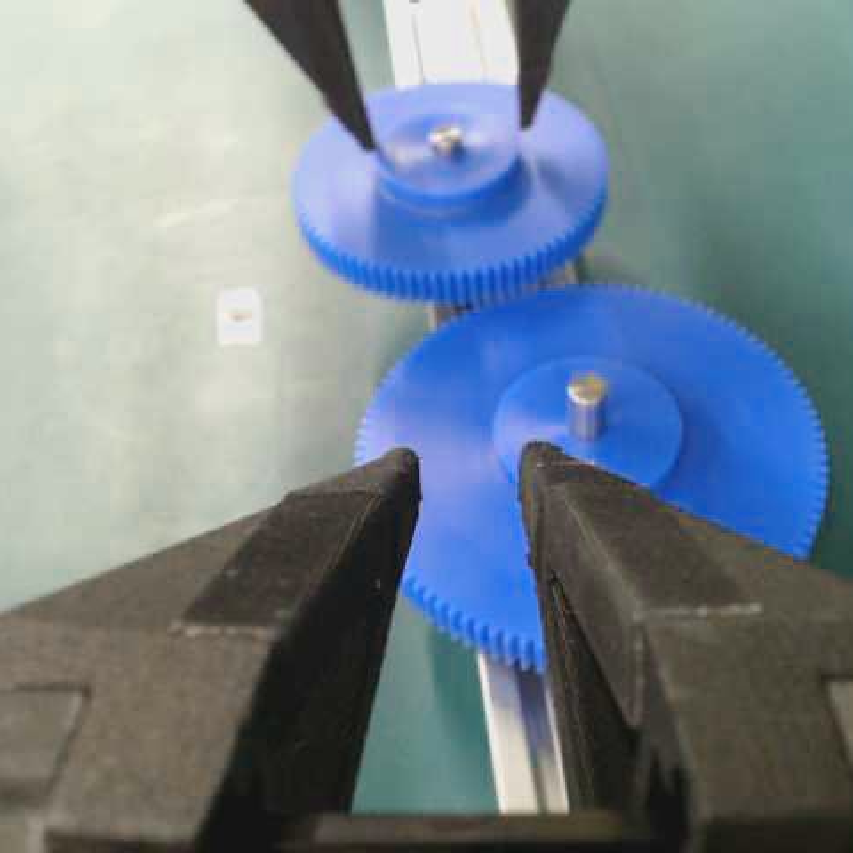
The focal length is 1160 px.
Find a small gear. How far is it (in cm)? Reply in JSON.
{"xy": [466, 205], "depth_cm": 40.3}
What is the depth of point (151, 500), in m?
0.44
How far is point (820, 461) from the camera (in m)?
0.36
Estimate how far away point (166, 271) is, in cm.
51.9
